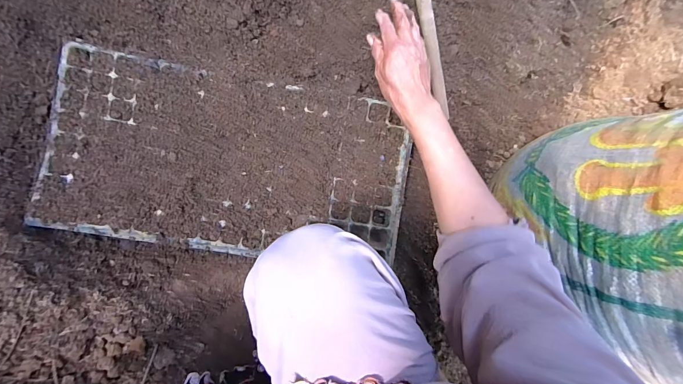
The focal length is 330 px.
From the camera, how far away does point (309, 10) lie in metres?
0.548

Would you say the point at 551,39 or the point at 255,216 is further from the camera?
the point at 551,39

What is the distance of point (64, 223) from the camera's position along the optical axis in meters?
0.469

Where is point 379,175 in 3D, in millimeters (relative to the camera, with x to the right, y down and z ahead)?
(58, -26, 512)

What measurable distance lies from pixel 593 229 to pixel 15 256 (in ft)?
2.368

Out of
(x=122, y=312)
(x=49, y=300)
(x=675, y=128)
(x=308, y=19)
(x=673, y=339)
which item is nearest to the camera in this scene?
(x=673, y=339)

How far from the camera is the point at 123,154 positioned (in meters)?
0.492

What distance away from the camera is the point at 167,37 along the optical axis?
1.618 feet

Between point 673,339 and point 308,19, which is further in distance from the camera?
point 308,19

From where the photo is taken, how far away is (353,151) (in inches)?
20.12

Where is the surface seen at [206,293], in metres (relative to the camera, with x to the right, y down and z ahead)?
(-0.224, 0.168, 0.544)

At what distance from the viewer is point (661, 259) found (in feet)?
1.067

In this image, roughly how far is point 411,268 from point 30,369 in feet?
1.873

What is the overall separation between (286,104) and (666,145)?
46.2 cm

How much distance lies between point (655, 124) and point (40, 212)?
805mm

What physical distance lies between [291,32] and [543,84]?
17.69 inches

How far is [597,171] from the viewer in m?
0.406

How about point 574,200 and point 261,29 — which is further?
point 261,29

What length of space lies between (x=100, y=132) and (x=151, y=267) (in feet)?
0.727

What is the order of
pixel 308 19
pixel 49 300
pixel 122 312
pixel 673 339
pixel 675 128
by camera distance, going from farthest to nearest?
pixel 308 19 → pixel 122 312 → pixel 49 300 → pixel 675 128 → pixel 673 339

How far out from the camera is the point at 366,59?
0.539 m

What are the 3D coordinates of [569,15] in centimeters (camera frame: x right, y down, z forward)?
(40.0, -31.1, 59.2)

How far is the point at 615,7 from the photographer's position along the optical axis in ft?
1.998
